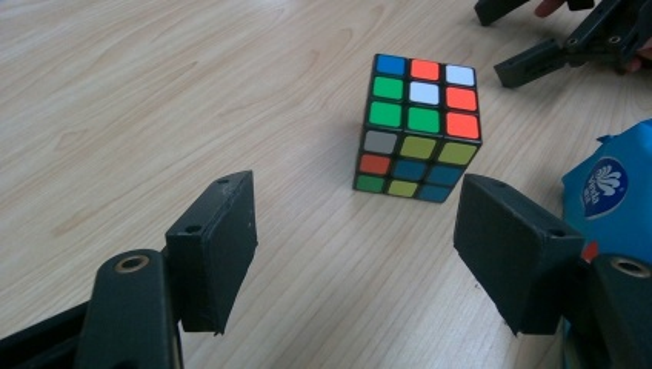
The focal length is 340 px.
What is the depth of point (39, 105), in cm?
23.0
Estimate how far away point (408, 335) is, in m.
0.160
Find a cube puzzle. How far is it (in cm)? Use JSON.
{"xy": [422, 134], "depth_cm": 15.5}
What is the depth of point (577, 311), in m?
0.066
